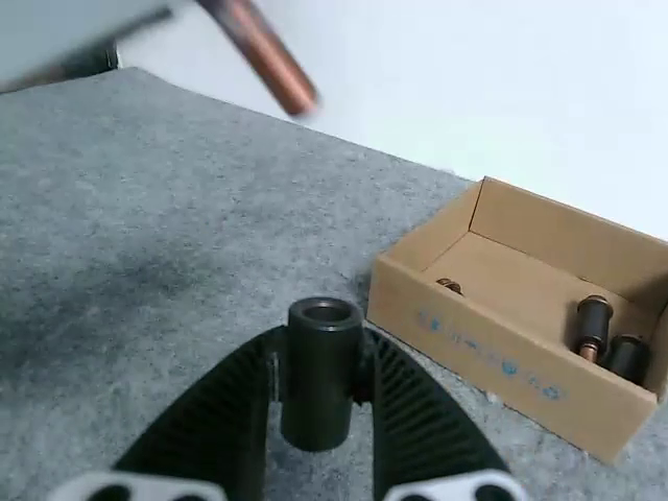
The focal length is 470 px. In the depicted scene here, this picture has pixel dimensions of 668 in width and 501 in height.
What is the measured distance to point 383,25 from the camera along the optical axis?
45.3 cm

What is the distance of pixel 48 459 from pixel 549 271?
0.332 metres

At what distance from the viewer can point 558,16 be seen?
373mm

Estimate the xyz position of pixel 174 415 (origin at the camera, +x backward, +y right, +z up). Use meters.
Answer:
(-0.089, -0.032, -0.031)

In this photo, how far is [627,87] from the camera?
372mm

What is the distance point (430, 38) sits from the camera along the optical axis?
0.435 m

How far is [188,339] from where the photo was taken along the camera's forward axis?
27.4 centimetres

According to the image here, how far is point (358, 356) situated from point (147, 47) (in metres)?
0.657

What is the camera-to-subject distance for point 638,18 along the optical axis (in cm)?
34.7

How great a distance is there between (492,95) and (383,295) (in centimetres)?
25.1

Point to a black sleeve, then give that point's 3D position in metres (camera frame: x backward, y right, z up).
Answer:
[321,360], at (-0.117, -0.006, -0.027)

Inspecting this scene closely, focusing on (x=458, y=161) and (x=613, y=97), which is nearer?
(x=613, y=97)

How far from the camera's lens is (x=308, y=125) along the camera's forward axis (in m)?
0.557

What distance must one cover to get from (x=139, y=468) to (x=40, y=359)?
0.222 meters

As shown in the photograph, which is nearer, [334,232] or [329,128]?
[334,232]

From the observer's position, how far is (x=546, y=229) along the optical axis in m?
0.353

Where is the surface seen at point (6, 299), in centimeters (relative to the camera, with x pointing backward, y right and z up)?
(-28.7, -20.7, -2.9)
